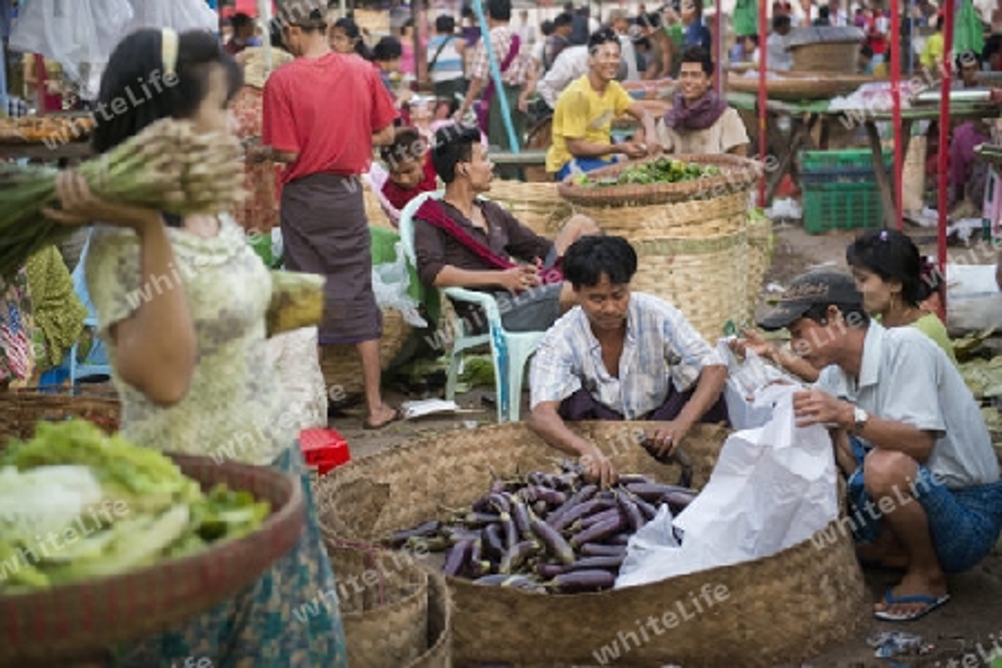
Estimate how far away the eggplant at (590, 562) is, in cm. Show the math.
Edge pixels: (564, 567), (622, 563)
True span ≈ 18.3 cm
Span in pixels = √((622 - 564)² + (567 - 563)²) = 58 px
Focal length ≈ 1420 px
Distance = focal length · true span / span in pixels = 1420 · 18.3 / 58 = 448.0 cm
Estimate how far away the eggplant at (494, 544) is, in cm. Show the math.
Edge pixels: (488, 524), (499, 560)
True span ≈ 12.6 cm
Span in pixels = √((499 - 488)² + (560 - 524)²) = 38 px
Distance = focal length · true span / span in pixels = 1420 · 12.6 / 38 = 470.8 cm
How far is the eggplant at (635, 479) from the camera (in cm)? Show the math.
Edge pixels: (618, 483), (652, 478)
True span ≈ 12.5 cm
Span in pixels = √((652 - 618)² + (483 - 478)²) = 34 px
Distance = focal length · true span / span in pixels = 1420 · 12.5 / 34 = 522.1 cm
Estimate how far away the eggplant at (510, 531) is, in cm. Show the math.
Edge pixels: (505, 512), (511, 548)
True span ≈ 12.2 cm
Span in pixels = √((511 - 505)² + (548 - 512)²) = 36 px
Distance = focal length · true span / span in pixels = 1420 · 12.2 / 36 = 481.2 cm
